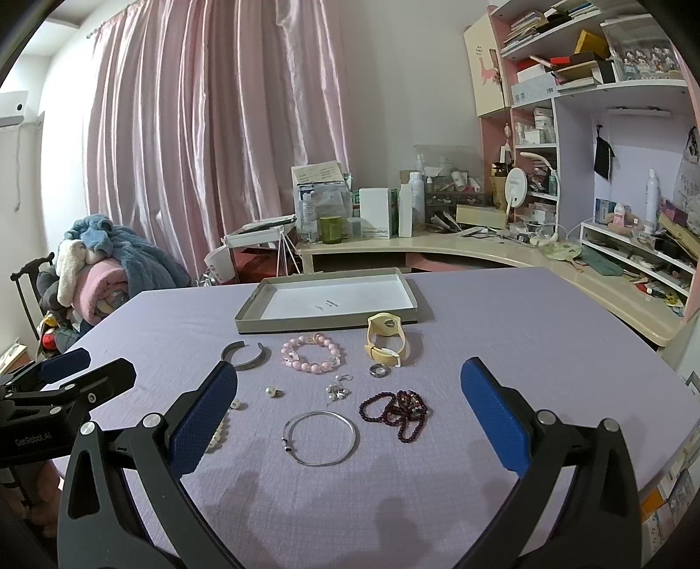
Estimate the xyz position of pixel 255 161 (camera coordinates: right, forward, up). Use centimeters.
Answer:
(-42.9, 108.3, 56.0)

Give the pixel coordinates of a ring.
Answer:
[378, 371]

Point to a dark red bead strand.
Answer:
(396, 409)

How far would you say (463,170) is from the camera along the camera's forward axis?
3.733ft

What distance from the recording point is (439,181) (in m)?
1.11

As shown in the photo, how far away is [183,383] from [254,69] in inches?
51.62

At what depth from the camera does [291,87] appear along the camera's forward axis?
1.02m

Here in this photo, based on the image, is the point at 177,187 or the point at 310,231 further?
the point at 177,187

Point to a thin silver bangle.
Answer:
(319,437)

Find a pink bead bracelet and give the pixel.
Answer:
(312, 353)

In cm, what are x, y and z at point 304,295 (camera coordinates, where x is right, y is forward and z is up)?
(-9.3, 55.0, -2.2)

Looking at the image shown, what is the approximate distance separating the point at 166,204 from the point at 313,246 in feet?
2.87

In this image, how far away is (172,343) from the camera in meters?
0.40

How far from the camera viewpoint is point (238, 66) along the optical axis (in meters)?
0.87

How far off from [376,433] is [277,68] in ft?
4.84

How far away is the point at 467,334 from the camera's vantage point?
37.5 centimetres

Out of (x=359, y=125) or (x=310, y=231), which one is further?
(x=359, y=125)

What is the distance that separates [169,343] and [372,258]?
30.41 inches

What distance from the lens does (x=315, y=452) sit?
0.22 meters

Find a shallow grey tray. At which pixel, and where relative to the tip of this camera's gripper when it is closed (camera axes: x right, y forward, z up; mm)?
(249, 325), offset (-165, 287, -30)

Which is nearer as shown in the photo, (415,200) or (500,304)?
(500,304)

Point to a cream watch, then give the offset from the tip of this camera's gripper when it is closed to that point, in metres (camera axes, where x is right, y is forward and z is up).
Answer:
[385,339], offset (0.051, 0.258, -0.043)

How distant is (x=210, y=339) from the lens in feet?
1.36
